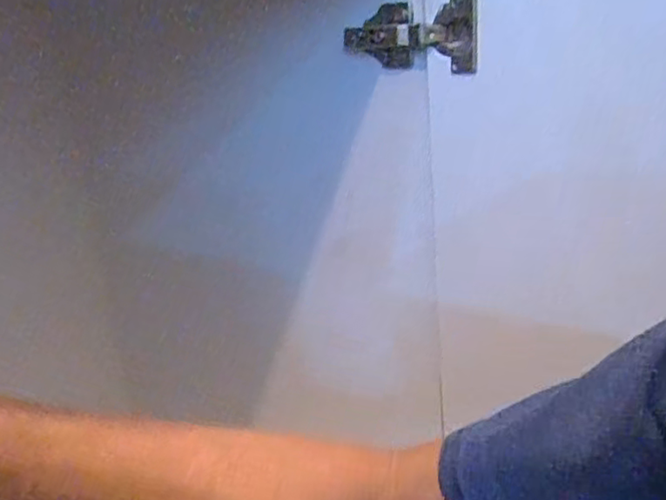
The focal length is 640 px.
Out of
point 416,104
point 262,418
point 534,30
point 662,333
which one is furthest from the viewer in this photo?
point 262,418

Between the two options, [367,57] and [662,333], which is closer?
[662,333]

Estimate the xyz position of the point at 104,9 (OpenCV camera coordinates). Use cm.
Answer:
(-19.9, -21.0, 55.5)

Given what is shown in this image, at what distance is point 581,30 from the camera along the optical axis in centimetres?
51.4

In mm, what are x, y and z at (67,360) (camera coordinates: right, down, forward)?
(-279, 115, 682)

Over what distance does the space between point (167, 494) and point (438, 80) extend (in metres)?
0.39

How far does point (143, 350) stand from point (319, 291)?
0.660ft

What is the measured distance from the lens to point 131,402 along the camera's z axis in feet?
2.29

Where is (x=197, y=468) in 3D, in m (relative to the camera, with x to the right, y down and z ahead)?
(-0.063, 0.101, 0.301)

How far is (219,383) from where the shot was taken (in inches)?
27.79

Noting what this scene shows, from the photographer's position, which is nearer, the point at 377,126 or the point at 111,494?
the point at 111,494

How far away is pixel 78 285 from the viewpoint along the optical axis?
2.211ft

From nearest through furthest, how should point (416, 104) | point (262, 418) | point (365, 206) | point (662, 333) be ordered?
point (662, 333)
point (416, 104)
point (365, 206)
point (262, 418)

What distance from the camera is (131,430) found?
0.29 m

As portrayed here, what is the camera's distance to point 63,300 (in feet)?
2.21

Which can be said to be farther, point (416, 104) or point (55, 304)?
point (55, 304)

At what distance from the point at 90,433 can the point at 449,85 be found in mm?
396

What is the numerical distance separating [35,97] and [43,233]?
13.8 cm

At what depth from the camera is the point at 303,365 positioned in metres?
0.71

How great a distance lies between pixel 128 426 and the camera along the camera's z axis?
30.0 cm

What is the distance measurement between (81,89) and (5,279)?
0.21 metres

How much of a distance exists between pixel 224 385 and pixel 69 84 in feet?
1.13

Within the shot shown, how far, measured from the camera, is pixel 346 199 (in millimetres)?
645
